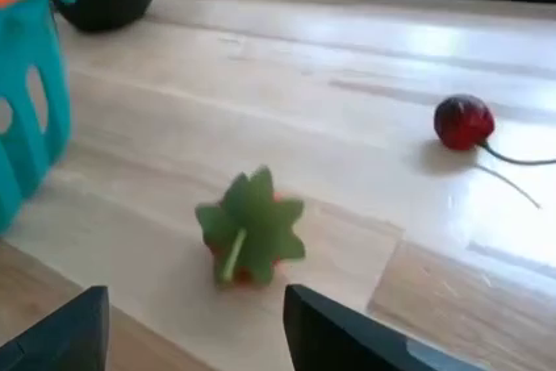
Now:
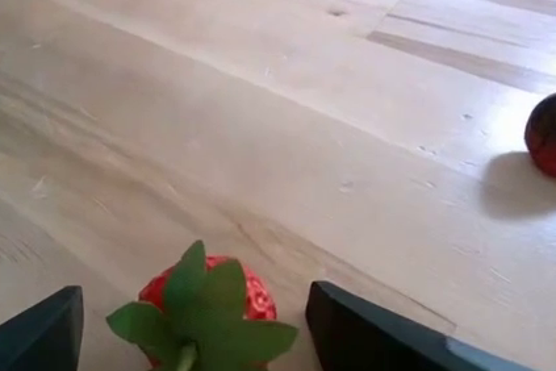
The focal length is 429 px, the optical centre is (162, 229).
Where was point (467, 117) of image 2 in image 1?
[396, 122]
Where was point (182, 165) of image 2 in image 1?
[214, 163]
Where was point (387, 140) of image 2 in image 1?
[347, 138]
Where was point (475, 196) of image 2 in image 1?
[407, 163]
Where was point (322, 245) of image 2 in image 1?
[312, 197]
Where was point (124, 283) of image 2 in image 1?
[186, 230]
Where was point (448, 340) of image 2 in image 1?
on the gripper
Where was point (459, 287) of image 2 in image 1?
[402, 210]
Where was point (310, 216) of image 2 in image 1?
[303, 183]
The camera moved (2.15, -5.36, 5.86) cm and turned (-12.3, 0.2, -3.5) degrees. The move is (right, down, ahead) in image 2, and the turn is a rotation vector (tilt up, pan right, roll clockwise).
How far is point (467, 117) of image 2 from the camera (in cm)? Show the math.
In image 1: (396, 122)
Lens distortion: small
With the camera's turn undone = (396, 122) rotated by (12.3, -0.2, 3.5) degrees = (422, 34)
Parallax in y = 34 - 117 = -83 px
Pixels from centre = 34 - 229 = -195 px
Depth = (focal length * move down - pixels from centre * move ahead) / parallax = (429 * (-5.36) - (-195) * 5.86) / (-83) = (-2299.44 - (-1142.7)) / (-83) = -1156.74 / (-83) = 13.9 cm
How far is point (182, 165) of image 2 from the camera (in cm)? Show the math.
In image 1: (214, 163)
Lens distortion: small
With the camera's turn undone = (214, 163) rotated by (12.3, -0.2, 3.5) degrees = (223, 68)
Parallax in y = 68 - 165 = -97 px
Pixels from centre = 68 - 229 = -161 px
Depth = (focal length * move down - pixels from centre * move ahead) / parallax = (429 * (-5.36) - (-161) * 5.86) / (-97) = (-2299.44 - (-943.46)) / (-97) = -1355.98 / (-97) = 14.0 cm
